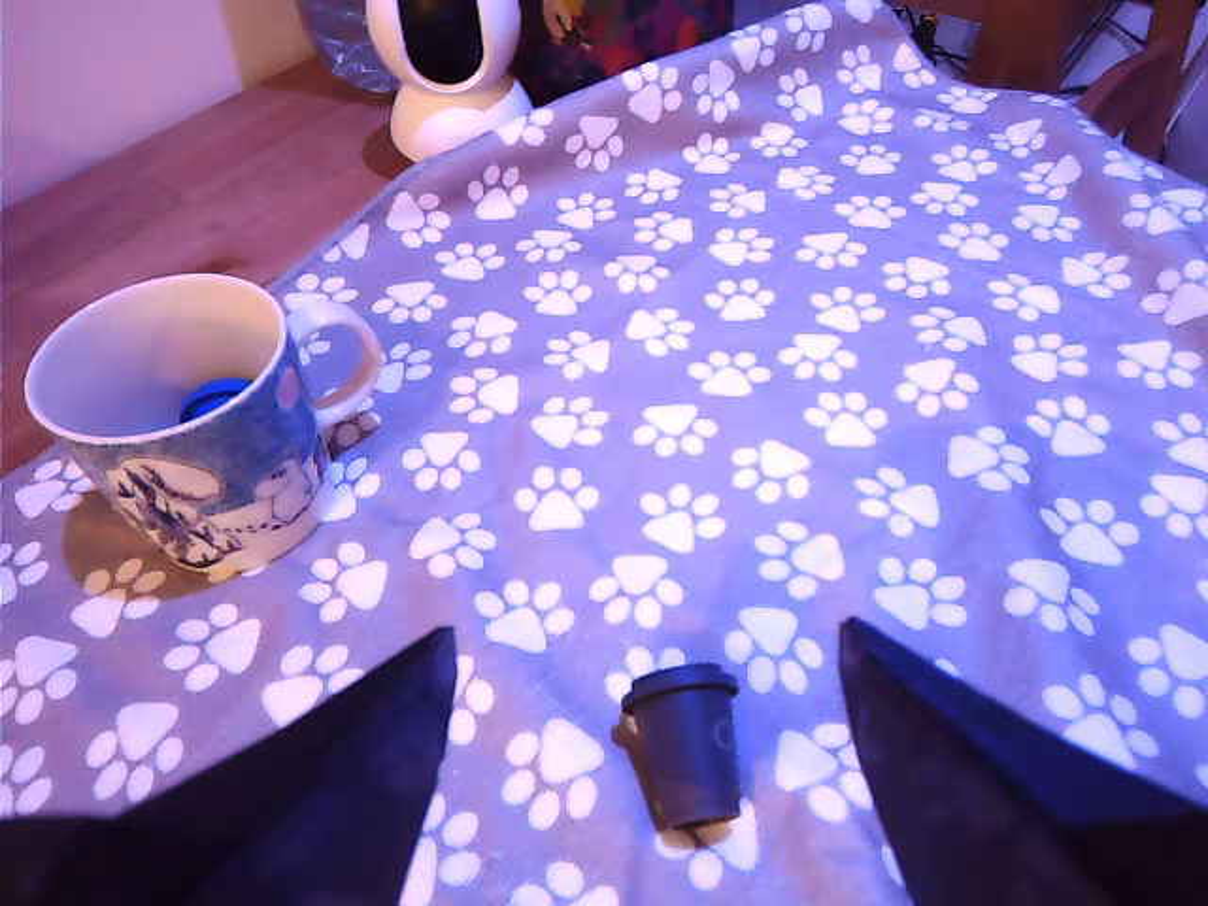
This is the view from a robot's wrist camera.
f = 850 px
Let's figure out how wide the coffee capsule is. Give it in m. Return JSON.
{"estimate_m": 0.027}
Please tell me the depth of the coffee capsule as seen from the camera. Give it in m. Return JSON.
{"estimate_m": 0.243}
